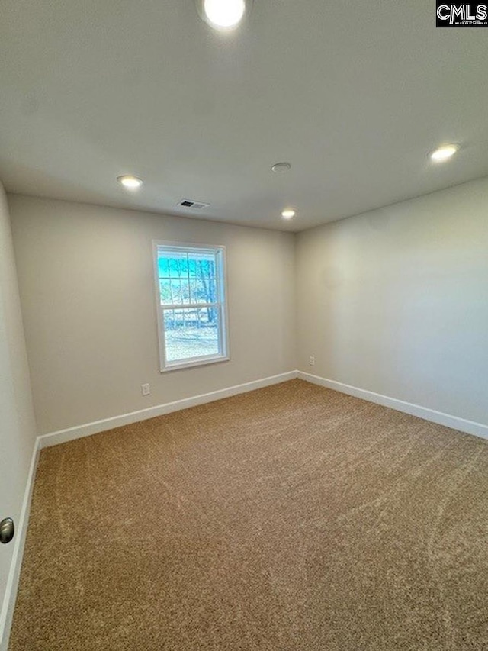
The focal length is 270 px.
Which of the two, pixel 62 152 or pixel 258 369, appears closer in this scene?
pixel 62 152

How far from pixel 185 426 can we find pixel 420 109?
3.22 metres

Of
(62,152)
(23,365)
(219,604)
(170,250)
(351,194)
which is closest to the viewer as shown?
(219,604)

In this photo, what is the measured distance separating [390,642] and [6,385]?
7.42ft

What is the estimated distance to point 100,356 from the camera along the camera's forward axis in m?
2.91

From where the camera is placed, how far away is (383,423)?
290 centimetres

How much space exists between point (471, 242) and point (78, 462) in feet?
13.7

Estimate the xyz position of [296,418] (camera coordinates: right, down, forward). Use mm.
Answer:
(606, 1079, 3098)

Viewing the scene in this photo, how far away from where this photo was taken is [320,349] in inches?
164

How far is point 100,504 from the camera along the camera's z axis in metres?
1.90

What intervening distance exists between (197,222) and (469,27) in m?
2.83

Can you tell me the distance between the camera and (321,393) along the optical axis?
12.6 ft

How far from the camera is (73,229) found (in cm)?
271

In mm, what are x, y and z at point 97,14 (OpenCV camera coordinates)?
(-514, -1089, 935)

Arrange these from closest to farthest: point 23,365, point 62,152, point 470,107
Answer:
point 470,107 → point 62,152 → point 23,365

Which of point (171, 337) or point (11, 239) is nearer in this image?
point (11, 239)

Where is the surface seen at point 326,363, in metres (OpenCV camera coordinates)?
(1.26, 0.58, 4.08)

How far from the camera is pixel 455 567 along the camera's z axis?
4.56 ft

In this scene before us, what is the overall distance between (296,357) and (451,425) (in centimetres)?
224

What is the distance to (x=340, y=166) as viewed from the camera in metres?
2.13

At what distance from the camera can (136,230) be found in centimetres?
305

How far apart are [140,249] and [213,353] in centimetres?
164

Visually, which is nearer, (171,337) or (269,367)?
(171,337)
